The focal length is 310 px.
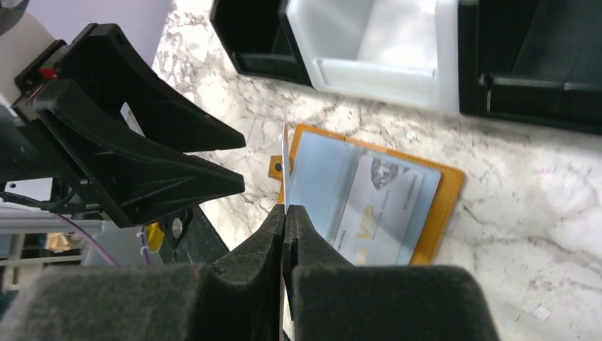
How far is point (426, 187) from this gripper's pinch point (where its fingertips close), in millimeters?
110

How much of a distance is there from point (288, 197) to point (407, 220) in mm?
125

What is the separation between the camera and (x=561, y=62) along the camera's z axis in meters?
0.169

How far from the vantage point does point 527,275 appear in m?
0.171

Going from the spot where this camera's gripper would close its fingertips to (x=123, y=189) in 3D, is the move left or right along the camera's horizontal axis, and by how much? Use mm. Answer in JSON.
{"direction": "left", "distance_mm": 105}

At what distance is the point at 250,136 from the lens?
0.365 meters

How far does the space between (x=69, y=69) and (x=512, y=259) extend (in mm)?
273

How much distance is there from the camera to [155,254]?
1.679 feet

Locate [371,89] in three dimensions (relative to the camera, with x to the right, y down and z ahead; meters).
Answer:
(0.047, -0.058, 0.214)

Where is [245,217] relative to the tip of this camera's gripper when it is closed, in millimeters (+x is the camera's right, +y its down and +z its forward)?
(-60, 34, 207)

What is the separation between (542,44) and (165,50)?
23.26 inches

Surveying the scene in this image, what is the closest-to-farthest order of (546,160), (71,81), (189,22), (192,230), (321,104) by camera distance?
(71,81) < (546,160) < (321,104) < (192,230) < (189,22)

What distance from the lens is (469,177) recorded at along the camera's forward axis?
0.197m

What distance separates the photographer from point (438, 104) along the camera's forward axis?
0.181 meters

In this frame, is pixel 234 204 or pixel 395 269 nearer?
pixel 395 269

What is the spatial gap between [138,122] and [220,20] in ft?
0.455

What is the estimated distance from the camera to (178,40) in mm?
543

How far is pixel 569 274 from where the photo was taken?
0.522 feet

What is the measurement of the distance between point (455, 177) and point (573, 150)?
0.198ft

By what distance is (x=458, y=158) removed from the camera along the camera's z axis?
8.00 inches

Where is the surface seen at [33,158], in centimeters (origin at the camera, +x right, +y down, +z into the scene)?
(-15.8, -0.8, 17.8)

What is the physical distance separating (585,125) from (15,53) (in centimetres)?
27.2

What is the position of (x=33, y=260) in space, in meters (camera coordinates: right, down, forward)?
(-1.844, 0.600, 2.079)

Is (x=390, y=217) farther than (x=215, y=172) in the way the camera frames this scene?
Yes

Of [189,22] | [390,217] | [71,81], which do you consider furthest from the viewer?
[189,22]

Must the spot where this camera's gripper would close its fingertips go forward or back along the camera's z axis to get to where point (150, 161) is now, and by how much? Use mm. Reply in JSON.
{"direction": "forward", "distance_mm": 28}

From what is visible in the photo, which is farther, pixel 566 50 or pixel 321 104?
pixel 321 104
